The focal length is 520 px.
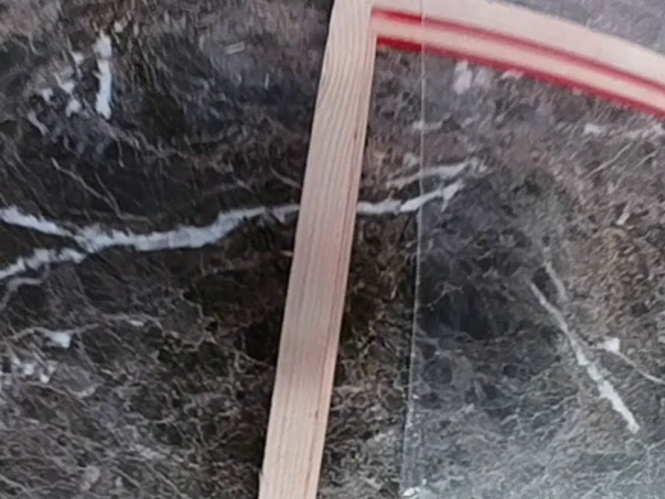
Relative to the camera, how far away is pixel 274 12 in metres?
0.203

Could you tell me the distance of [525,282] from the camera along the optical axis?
0.642 feet

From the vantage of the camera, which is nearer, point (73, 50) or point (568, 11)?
point (73, 50)

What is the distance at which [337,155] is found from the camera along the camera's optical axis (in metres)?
0.192

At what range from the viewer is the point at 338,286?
0.620 feet

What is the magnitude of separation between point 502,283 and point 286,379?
9.0 cm

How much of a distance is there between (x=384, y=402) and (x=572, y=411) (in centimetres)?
8.0

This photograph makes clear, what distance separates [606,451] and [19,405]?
24.2 cm

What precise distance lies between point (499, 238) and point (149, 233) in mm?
134

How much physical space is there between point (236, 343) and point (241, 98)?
94 millimetres

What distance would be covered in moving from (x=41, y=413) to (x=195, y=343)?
0.230 ft

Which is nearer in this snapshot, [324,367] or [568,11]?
[324,367]

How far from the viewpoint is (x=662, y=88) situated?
0.703 ft

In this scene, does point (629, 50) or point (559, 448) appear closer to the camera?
point (559, 448)

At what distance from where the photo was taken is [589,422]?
19.0 cm

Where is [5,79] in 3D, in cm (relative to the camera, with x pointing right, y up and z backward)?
(-14.3, 7.7, -19.1)

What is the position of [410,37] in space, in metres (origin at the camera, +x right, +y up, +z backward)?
(0.033, 0.089, -0.205)

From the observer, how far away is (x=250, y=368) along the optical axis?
7.23 inches

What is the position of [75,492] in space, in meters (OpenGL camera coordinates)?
(-0.100, -0.094, -0.171)

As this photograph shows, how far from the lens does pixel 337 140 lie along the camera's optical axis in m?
0.192

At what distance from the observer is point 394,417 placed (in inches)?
7.28
